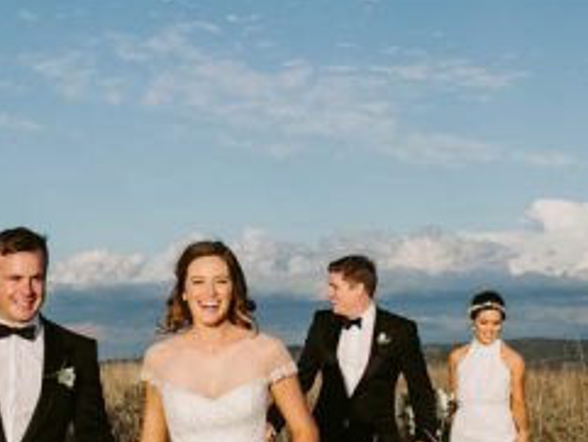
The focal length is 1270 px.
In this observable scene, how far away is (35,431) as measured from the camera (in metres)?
5.40

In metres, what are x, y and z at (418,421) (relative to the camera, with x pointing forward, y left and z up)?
(9.20, -0.87, -1.41)

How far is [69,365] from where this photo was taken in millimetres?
5552

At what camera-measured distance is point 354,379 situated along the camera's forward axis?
892 cm

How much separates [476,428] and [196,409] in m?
5.02

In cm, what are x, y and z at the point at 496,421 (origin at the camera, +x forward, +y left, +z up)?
(1008, -154, -153)

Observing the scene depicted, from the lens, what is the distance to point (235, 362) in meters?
5.57

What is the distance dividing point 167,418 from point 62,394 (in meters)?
0.48

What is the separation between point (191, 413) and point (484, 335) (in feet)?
16.9

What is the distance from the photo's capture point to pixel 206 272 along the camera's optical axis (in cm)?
554

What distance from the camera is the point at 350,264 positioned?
902cm

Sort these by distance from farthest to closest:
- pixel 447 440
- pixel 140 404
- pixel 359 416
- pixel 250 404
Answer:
1. pixel 140 404
2. pixel 447 440
3. pixel 359 416
4. pixel 250 404

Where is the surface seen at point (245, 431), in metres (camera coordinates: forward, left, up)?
(5.55, 0.21, -0.91)

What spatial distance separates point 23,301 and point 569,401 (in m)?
13.0

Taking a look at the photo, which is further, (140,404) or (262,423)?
(140,404)

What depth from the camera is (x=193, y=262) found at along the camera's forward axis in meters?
5.57

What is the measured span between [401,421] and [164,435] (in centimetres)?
526

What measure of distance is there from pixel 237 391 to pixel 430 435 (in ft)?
13.2

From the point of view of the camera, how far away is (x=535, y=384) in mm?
19904

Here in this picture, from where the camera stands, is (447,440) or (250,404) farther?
(447,440)

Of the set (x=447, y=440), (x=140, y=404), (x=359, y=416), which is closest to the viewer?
(x=359, y=416)
